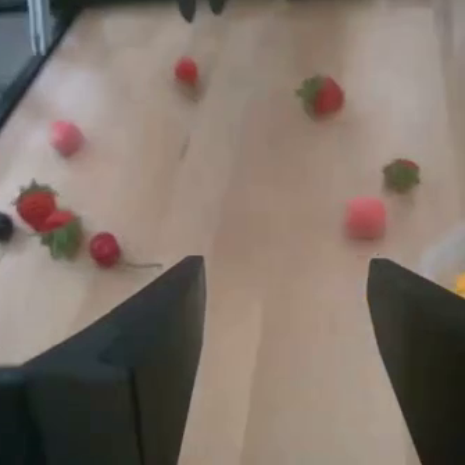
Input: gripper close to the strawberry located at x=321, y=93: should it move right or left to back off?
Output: left
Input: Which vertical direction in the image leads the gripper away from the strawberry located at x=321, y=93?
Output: down
